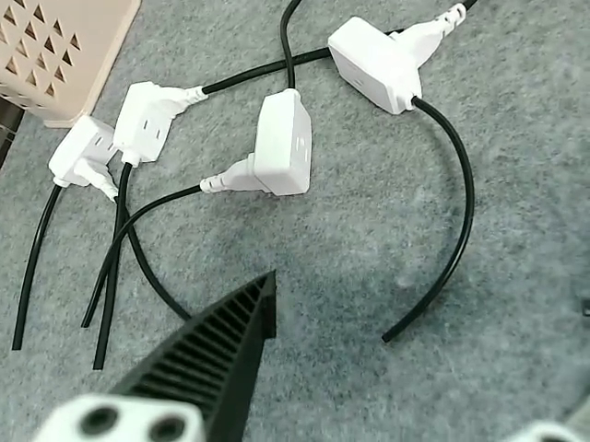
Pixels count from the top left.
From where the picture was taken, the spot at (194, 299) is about 23 cm away.
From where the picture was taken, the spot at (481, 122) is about 19 cm away.
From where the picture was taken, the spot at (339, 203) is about 20 cm away.
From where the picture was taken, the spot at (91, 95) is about 35 cm away.
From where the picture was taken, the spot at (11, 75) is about 29 cm away.
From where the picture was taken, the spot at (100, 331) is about 24 cm away.
